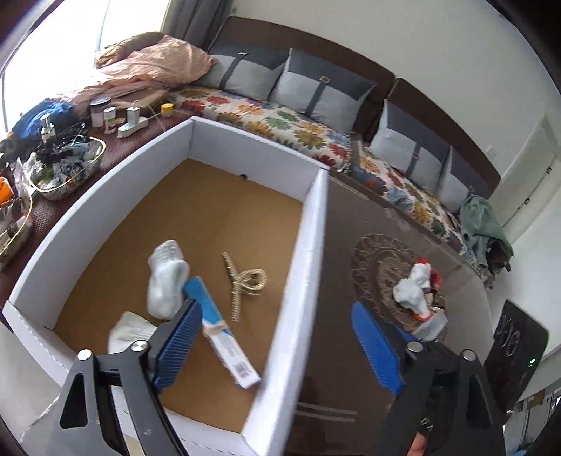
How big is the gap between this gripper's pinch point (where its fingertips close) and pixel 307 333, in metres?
0.087

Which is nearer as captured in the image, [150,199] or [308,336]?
[308,336]

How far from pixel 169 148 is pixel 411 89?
154.3cm

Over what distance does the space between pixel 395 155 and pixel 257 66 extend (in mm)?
1020

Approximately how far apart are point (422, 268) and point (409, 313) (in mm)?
111

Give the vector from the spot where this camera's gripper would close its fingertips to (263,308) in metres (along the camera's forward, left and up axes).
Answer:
(0.168, 0.016, -0.058)

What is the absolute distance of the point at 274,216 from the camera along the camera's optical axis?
0.418 meters

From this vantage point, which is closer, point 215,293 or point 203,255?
point 215,293

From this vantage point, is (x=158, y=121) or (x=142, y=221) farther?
(x=158, y=121)

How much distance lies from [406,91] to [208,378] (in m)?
1.713

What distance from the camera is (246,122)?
86.0cm

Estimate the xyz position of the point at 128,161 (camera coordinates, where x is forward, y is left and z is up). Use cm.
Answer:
(25.1, 21.8, 12.2)

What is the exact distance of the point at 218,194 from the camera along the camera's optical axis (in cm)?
40.6

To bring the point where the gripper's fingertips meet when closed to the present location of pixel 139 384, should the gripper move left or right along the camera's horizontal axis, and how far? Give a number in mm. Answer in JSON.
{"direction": "left", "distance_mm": 44}

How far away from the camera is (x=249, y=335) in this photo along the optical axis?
26.7 centimetres

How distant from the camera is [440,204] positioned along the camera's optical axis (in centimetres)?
118.5

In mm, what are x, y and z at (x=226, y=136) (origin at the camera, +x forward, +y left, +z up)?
(396, 99, 219)

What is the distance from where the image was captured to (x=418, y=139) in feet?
3.423

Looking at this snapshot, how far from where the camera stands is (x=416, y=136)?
1042 millimetres

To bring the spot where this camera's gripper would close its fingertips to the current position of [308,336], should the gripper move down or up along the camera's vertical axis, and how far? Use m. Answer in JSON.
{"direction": "down", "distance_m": 0.054}

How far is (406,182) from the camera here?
1.114 metres

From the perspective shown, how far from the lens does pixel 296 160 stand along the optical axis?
1.329 ft

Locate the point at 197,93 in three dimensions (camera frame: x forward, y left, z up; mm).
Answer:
(934, 431, 834)

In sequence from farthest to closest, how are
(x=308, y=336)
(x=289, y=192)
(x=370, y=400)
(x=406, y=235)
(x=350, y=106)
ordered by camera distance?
(x=350, y=106), (x=406, y=235), (x=289, y=192), (x=370, y=400), (x=308, y=336)

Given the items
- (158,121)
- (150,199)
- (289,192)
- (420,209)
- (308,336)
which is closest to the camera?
(308,336)

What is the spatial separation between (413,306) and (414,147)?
117.9 centimetres

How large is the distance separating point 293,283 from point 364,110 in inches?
55.01
